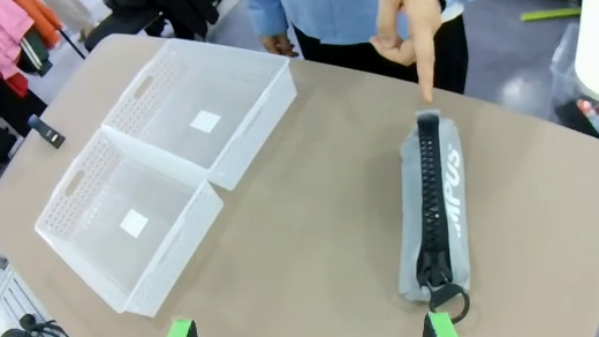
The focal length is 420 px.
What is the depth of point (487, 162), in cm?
50.1
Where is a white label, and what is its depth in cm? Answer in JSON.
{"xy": [205, 121], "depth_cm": 68.7}
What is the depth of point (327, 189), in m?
0.556
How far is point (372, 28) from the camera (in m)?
0.678
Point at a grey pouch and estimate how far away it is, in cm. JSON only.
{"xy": [436, 260], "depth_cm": 38.6}
